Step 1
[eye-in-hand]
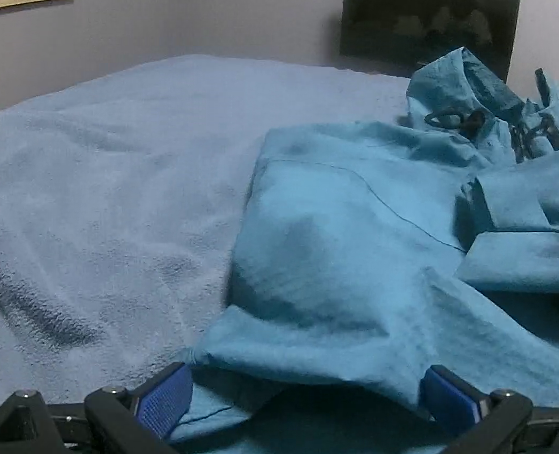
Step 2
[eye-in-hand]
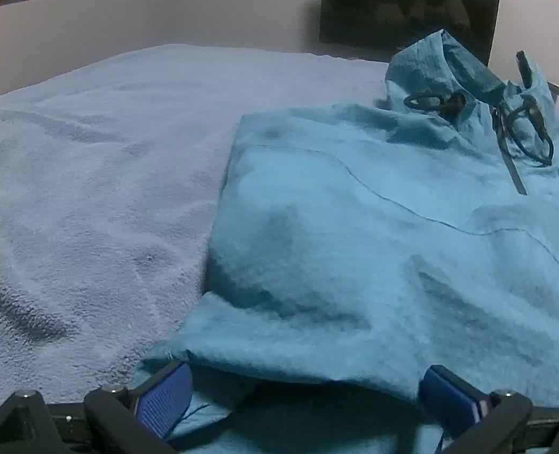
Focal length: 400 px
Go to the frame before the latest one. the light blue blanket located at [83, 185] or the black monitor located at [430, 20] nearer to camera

light blue blanket

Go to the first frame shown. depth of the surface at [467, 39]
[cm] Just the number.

164.2

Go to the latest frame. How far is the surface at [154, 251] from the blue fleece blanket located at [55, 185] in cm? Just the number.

12.5

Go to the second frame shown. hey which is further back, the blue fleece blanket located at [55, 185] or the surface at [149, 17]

surface at [149, 17]

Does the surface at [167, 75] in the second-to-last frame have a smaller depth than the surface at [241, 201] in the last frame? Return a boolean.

false

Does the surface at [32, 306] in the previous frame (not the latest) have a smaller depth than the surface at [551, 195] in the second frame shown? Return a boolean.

true

